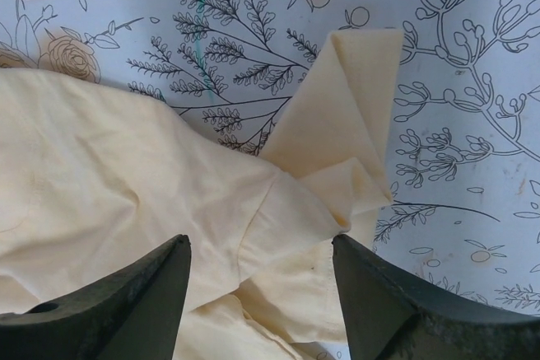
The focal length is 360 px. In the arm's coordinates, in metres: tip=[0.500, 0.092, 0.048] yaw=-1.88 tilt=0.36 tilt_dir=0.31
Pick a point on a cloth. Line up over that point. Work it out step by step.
Cloth: pixel (93, 179)
Where the gripper would land: (265, 226)
Error right in the image ≈ -0.107 m
Error up in the image ≈ -0.006 m (measured parallel to the ground, though from here the point appears above the landing spot)
Image right, in the arm's axes = (cos(yaw), sin(yaw)) = (cos(-1.88), sin(-1.88)) = (-0.304, -0.953)
Image up, in the arm's axes = (-sin(yaw), cos(yaw)) = (0.953, -0.304)
Move = error right × image right + error up × image up = -0.107 × (-0.304, -0.953) + (-0.006) × (0.953, -0.304) = (0.027, 0.104) m
Goal = tip + move = (0.500, 0.092) + (0.027, 0.104) = (0.527, 0.196) m
Distance to move = √(0.027² + 0.104²) = 0.107 m
Lined up to begin with (within 0.02 m)? 0.107 ≥ 0.02, so no
